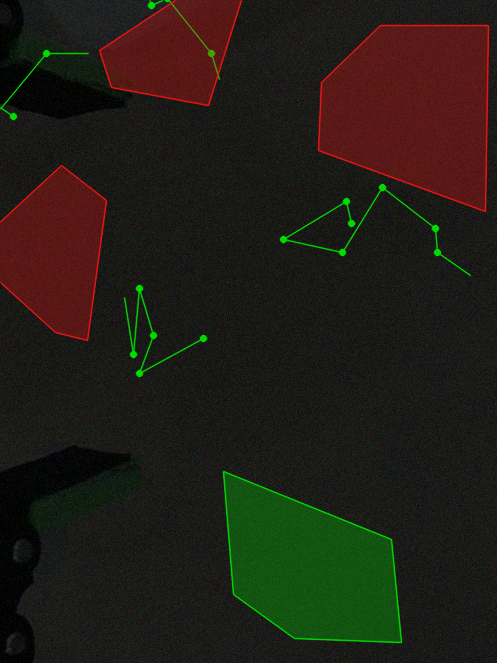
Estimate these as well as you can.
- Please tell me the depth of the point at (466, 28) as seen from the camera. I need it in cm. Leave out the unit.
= 25.5
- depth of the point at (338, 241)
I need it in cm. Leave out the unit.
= 24.8
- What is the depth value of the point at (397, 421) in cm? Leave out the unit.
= 24.6
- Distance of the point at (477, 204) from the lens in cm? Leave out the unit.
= 25.2
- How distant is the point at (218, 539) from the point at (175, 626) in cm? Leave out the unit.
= 4.5
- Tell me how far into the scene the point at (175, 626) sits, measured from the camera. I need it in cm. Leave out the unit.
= 23.8
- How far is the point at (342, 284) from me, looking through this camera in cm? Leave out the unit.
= 24.7
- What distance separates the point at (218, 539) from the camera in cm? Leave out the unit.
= 24.1
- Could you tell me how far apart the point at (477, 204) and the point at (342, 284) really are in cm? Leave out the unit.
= 7.3
